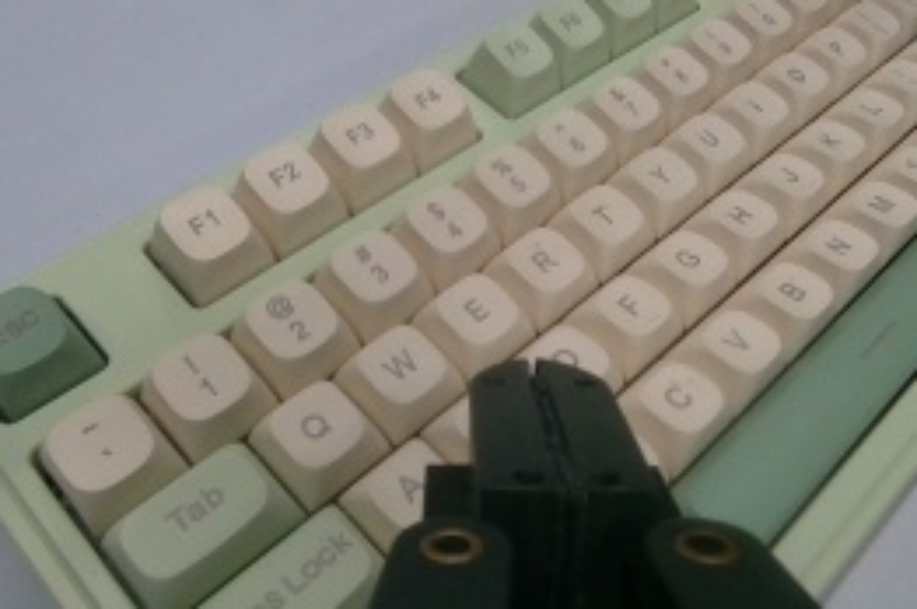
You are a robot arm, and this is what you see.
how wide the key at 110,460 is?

1.6 centimetres

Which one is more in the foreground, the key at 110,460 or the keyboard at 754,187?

the key

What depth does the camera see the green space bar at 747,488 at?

13.0 centimetres

